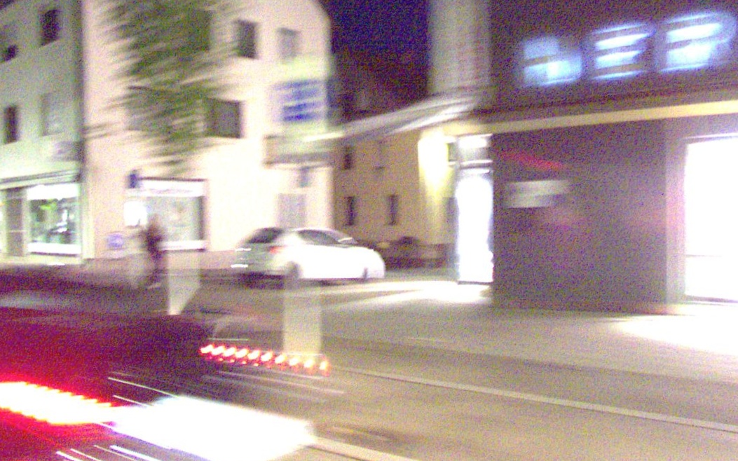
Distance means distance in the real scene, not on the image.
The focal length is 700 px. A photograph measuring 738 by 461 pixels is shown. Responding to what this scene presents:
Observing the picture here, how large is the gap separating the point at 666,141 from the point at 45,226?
67.8 feet

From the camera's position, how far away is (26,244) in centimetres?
2411

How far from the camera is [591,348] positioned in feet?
26.0

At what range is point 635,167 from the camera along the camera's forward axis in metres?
10.5

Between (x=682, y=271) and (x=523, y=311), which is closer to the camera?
(x=682, y=271)

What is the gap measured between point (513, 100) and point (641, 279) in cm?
332

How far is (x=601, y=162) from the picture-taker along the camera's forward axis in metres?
10.8

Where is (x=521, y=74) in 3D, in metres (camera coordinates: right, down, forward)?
(2.44, -2.43, 11.29)

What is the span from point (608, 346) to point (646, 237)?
9.87 ft

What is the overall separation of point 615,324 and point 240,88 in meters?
5.99

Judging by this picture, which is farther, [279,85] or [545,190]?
[545,190]

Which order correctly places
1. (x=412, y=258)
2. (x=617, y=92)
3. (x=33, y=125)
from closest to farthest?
(x=617, y=92), (x=33, y=125), (x=412, y=258)

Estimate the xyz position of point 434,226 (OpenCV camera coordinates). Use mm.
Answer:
(3094, -178, 33493)

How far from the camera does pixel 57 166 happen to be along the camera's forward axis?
2214 cm

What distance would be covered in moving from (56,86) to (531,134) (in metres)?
16.9

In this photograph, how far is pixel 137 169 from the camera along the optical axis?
21924 millimetres

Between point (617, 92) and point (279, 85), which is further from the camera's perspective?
point (617, 92)

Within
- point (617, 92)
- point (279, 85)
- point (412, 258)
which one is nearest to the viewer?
point (279, 85)

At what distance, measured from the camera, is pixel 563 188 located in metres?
11.0

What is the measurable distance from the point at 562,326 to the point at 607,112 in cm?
302

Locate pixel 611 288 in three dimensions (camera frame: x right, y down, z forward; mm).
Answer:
(3649, 845, 10724)

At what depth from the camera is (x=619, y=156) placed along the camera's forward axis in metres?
10.6

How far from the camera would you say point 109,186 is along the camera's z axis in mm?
21234
